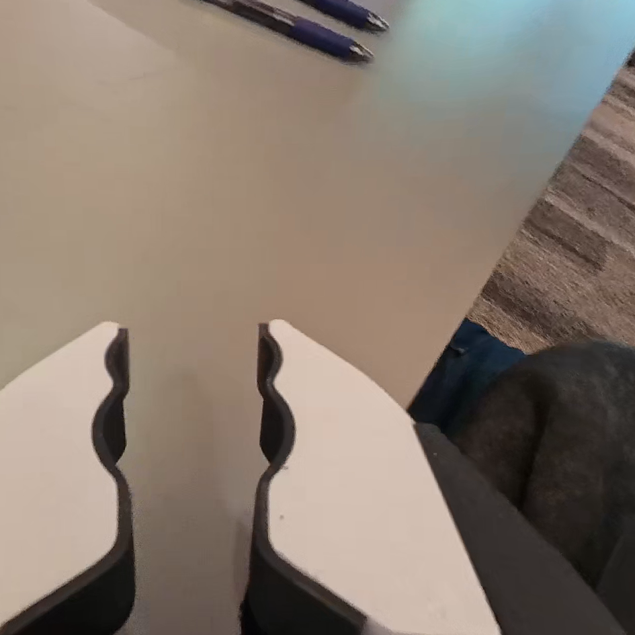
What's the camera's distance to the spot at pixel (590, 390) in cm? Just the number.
38.2
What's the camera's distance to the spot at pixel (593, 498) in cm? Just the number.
31.7
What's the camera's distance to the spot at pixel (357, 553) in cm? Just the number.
7.1
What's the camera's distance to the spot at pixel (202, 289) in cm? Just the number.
22.2
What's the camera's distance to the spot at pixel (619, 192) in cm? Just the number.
193.3
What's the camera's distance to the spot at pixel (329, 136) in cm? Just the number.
31.6
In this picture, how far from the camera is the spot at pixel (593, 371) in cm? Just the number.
40.4
